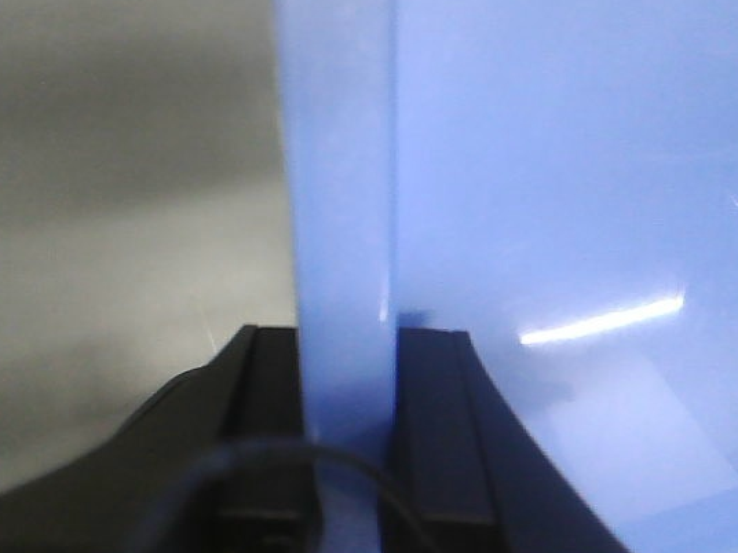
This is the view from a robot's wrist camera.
- nearer item, the spot at pixel x=598, y=24 vs the spot at pixel x=660, y=505: The spot at pixel x=598, y=24.
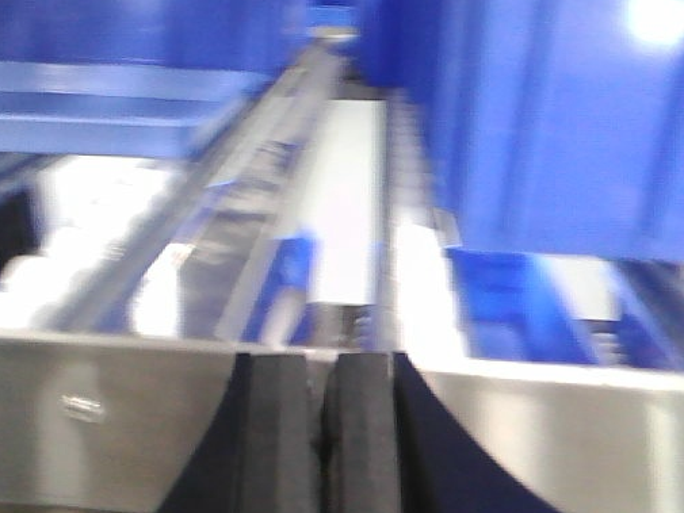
- nearer item, the spot at pixel x=340, y=425 vs the spot at pixel x=42, y=140: The spot at pixel x=340, y=425.
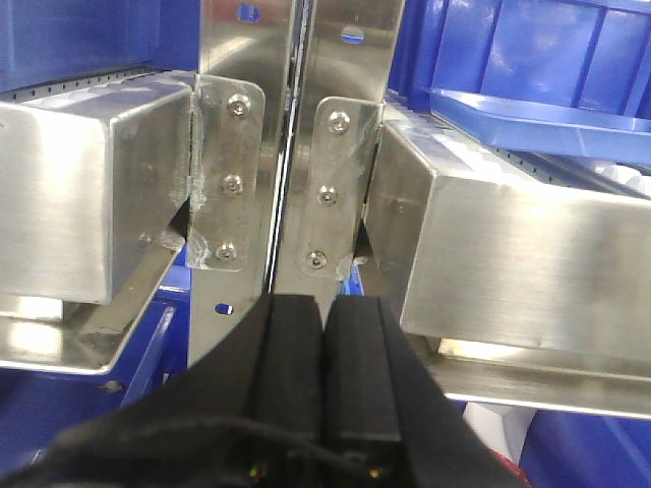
- nearer item, the spot at pixel x=446, y=360 vs the spot at pixel x=544, y=80: The spot at pixel x=446, y=360.
